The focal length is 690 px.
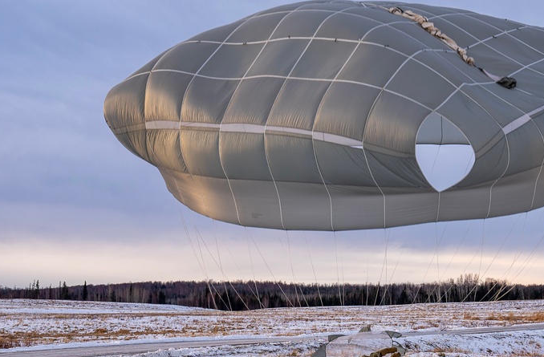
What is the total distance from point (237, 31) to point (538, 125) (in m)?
8.41

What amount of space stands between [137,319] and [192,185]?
38.1 m

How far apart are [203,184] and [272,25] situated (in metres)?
4.70

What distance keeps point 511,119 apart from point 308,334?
69.0 feet

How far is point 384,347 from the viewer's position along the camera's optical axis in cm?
1418

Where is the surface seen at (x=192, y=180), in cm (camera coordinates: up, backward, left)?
(-7, -1887, 217)

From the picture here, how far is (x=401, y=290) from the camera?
2478 cm

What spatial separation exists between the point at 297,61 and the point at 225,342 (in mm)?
14788

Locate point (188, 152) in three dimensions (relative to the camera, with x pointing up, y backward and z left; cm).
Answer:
(66, -1778, 217)

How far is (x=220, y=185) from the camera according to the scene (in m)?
18.2

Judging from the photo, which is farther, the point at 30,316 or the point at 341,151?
the point at 30,316

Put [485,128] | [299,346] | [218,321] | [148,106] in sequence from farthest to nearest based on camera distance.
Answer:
[218,321] > [299,346] > [148,106] > [485,128]

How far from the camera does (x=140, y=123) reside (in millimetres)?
19522

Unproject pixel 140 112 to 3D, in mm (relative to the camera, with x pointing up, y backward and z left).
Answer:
(1858, -19522, 3736)

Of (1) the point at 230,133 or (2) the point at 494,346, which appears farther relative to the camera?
(2) the point at 494,346

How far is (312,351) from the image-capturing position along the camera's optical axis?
77.6ft

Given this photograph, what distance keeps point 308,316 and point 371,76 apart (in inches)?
1933

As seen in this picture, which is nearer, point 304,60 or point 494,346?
point 304,60

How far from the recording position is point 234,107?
16.9 m

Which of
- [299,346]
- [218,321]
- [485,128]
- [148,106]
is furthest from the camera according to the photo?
[218,321]

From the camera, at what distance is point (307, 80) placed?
16566mm

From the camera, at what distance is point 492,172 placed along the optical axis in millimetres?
15642

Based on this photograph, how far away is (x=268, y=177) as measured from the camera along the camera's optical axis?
55.7 feet
